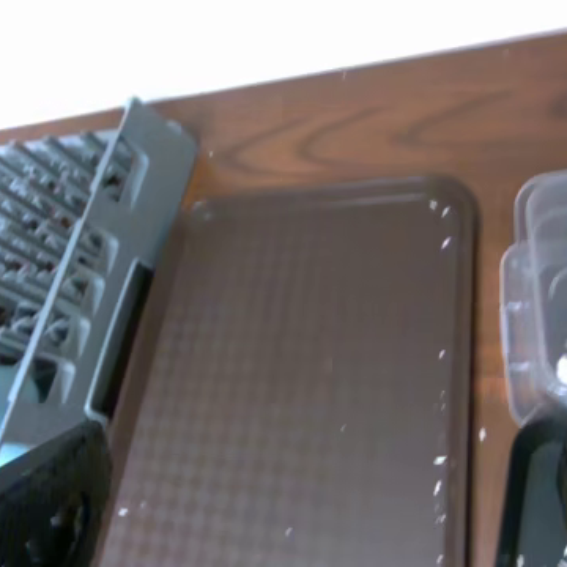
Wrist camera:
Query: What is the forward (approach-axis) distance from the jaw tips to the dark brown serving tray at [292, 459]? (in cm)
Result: The along-axis distance from the fingertips to the dark brown serving tray at [292, 459] works out to 22.4 centimetres.
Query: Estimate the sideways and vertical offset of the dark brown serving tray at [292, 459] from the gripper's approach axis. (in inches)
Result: The in-plane displacement from the gripper axis to the dark brown serving tray at [292, 459] amounts to 1.1 inches left and 8.3 inches down.
